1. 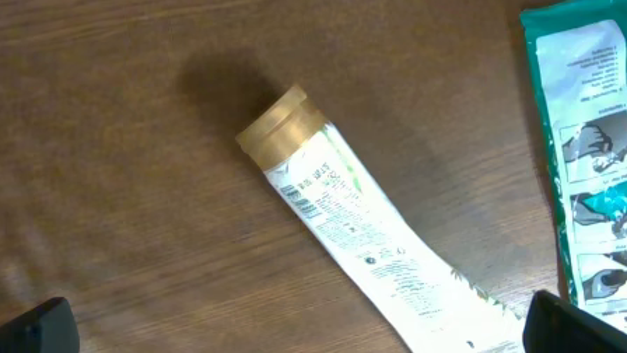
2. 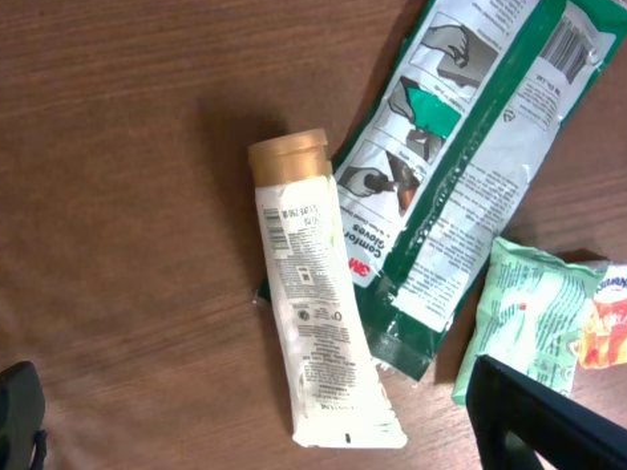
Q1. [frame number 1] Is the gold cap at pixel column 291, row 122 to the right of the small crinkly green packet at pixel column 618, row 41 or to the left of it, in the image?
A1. left

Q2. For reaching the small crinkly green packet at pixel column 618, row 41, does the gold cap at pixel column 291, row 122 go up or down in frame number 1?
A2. up

